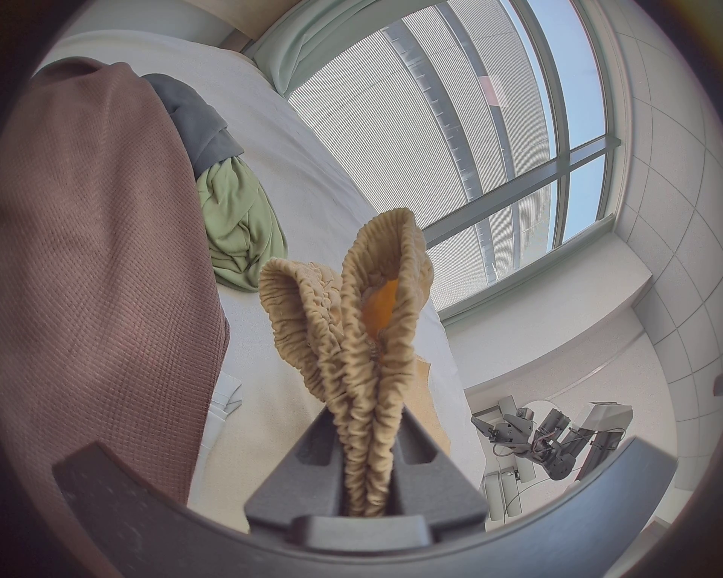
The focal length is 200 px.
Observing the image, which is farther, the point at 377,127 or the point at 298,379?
the point at 377,127

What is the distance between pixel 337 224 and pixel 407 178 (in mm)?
980

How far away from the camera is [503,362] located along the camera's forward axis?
5.335ft

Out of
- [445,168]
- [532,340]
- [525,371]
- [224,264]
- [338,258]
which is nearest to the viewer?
[224,264]

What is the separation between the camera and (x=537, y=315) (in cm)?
158.2

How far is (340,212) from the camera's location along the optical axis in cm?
49.5

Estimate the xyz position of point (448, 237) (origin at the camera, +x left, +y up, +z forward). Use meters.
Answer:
(-0.664, 0.399, 1.391)

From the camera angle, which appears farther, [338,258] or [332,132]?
[332,132]

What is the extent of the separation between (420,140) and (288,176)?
104.0 centimetres

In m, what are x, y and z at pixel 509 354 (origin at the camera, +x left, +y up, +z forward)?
(-1.495, -0.657, 1.620)

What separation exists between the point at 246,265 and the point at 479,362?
2226 mm

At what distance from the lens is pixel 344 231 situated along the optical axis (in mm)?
445

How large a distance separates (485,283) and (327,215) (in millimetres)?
2055

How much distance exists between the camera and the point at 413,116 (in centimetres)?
83.7

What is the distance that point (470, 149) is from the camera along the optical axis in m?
1.01

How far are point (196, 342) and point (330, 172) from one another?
2.194ft

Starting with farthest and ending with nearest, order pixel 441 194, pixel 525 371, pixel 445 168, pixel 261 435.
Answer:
pixel 525 371, pixel 441 194, pixel 445 168, pixel 261 435

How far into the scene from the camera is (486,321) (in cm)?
188.2

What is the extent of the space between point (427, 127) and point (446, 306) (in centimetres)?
173.6

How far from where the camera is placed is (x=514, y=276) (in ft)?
5.64

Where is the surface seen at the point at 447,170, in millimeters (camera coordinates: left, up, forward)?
(-581, 798, 1121)

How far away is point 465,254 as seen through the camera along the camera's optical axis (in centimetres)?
158.8

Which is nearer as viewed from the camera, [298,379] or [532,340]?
[298,379]
